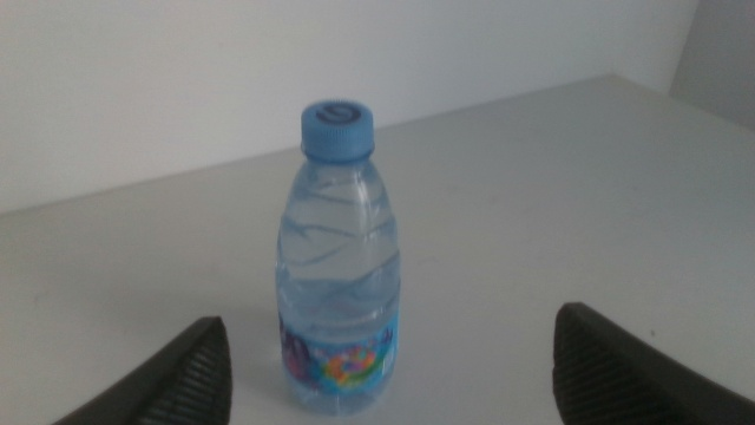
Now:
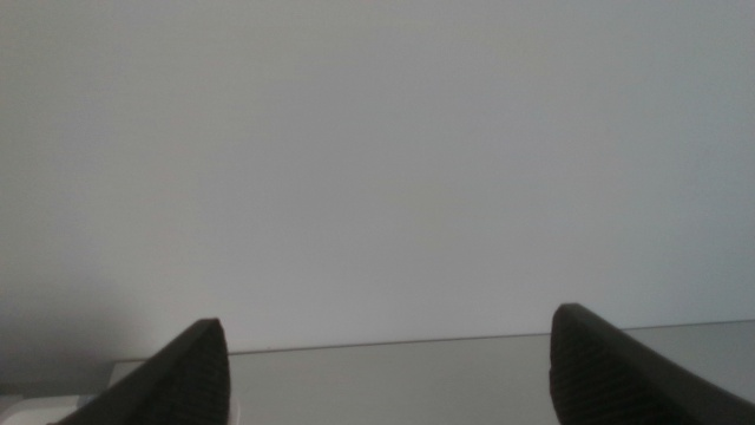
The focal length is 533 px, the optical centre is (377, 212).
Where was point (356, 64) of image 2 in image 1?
out of view
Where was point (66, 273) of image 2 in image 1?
out of view
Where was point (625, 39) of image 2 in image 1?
out of view
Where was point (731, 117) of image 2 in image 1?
out of view
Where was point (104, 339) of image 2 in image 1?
out of view
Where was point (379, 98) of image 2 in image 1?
out of view
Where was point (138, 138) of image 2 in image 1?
out of view
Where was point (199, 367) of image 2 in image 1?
on the gripper
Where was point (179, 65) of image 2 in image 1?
out of view
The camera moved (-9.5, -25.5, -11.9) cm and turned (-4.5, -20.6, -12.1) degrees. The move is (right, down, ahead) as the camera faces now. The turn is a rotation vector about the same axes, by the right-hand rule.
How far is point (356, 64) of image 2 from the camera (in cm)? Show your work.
Same point in image 1: out of view, so can't triangulate
Depth ≈ 47.7 cm
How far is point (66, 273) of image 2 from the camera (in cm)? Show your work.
Same point in image 1: out of view, so can't triangulate
Depth ≈ 54.4 cm
